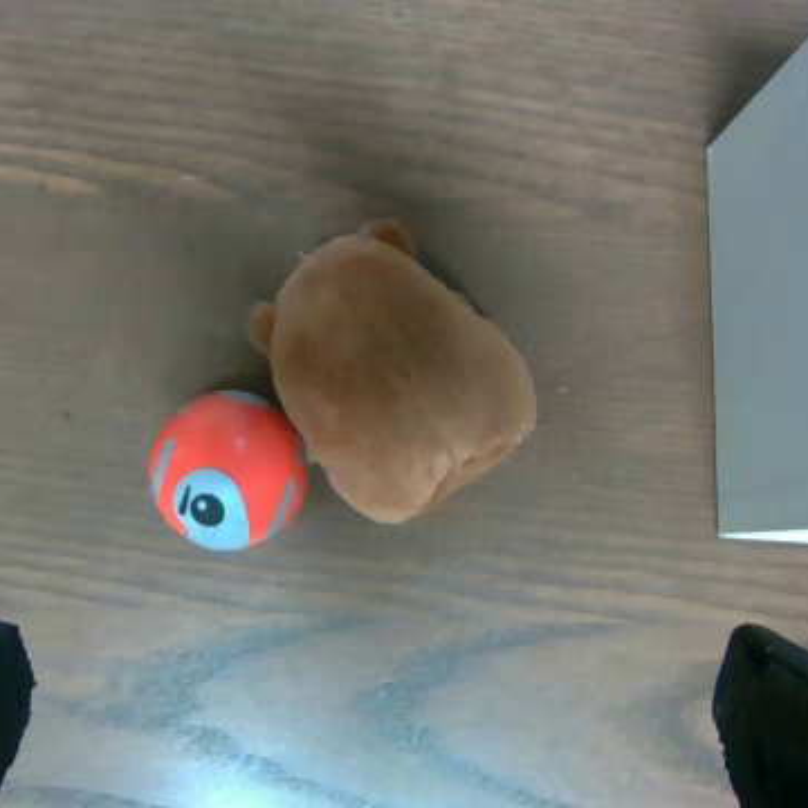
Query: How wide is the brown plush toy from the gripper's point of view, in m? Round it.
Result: around 0.07 meters
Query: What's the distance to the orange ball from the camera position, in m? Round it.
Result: around 0.25 meters
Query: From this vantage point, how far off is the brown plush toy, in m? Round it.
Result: around 0.23 meters
